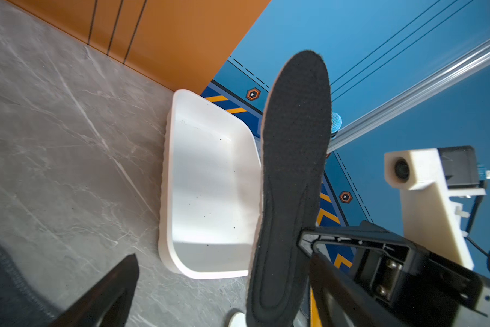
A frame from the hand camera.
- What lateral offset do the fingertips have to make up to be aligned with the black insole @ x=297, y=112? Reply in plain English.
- It comes to 5.9 cm to the right.
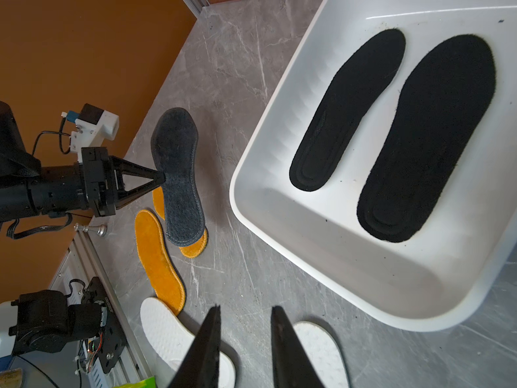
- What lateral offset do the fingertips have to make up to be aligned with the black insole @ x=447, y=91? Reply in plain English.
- It comes to 22.2 cm to the right.
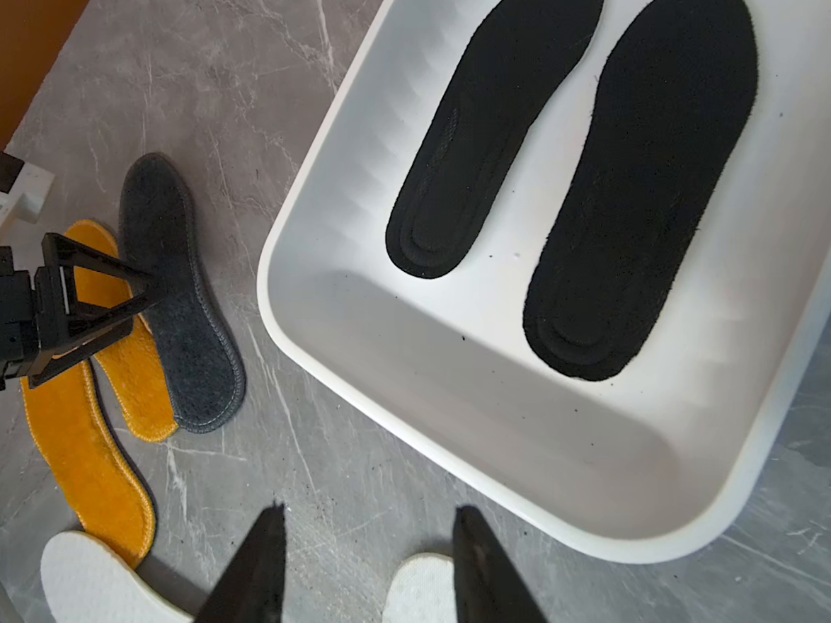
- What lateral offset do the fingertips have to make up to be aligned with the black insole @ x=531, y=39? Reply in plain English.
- It comes to 10.7 cm to the right.
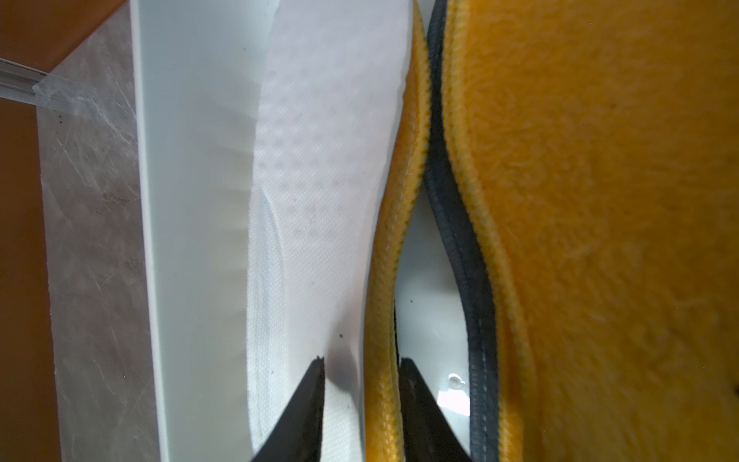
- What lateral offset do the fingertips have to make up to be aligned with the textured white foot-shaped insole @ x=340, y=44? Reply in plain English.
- It comes to 1.0 cm to the left.
